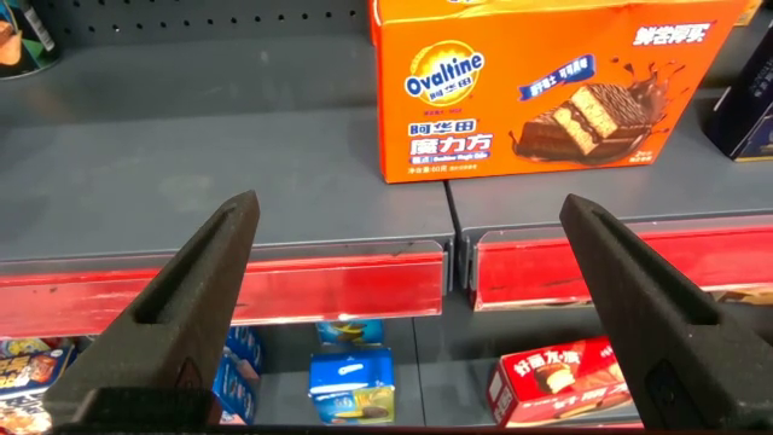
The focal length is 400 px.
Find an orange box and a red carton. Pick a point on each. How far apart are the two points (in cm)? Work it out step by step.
Orange box: at (533, 86), depth ≈ 20.9 cm
Red carton: at (557, 382), depth ≈ 45.6 cm
Gap in the image plane ≈ 28.9 cm
Depth gap = 45.6 − 20.9 = 24.7 cm
Straight-line distance = √(gap in the image plane² + depth gap²) = √(28.9² + 24.7²) = 38.0 cm
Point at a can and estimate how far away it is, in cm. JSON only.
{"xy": [28, 46], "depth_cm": 37.4}
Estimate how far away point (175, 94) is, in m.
0.345
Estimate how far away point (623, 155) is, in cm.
24.6
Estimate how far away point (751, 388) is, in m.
0.064
